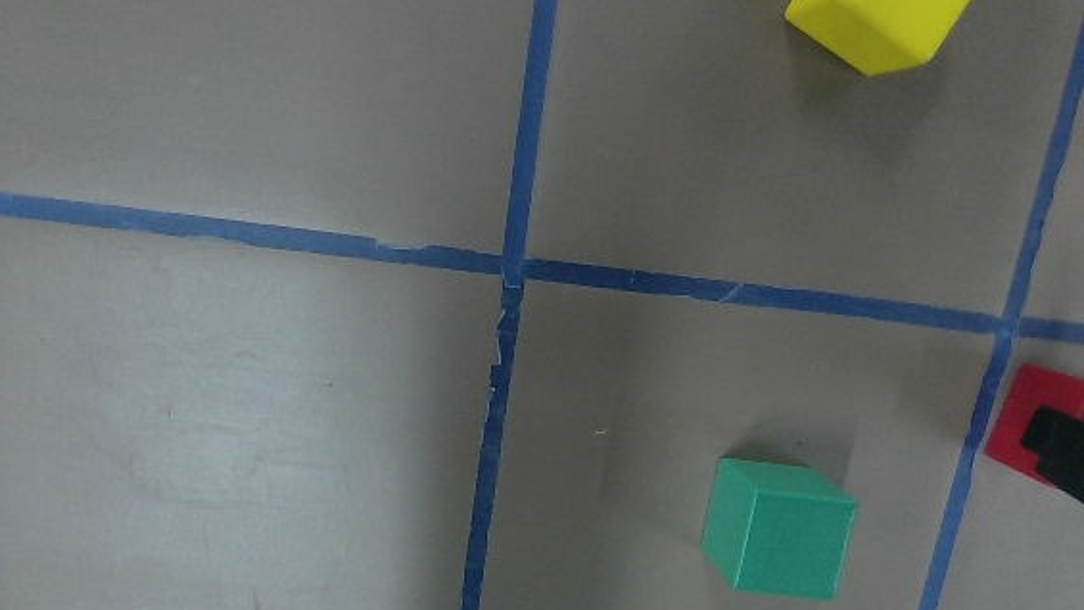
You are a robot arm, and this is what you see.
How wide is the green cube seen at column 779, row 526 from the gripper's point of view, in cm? 6.3 centimeters.
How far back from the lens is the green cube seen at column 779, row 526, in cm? 39.5 centimeters.
